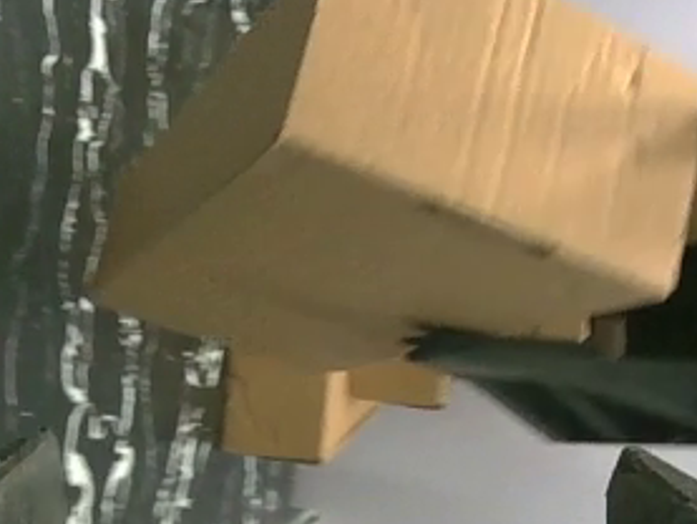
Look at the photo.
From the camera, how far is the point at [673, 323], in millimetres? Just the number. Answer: 297
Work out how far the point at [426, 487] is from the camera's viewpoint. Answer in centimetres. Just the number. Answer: 81.4
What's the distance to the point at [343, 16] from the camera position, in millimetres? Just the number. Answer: 182
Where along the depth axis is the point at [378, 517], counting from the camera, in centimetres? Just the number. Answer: 82.2
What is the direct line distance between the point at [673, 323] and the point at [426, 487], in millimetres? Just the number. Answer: 545
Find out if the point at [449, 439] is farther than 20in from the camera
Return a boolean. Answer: true
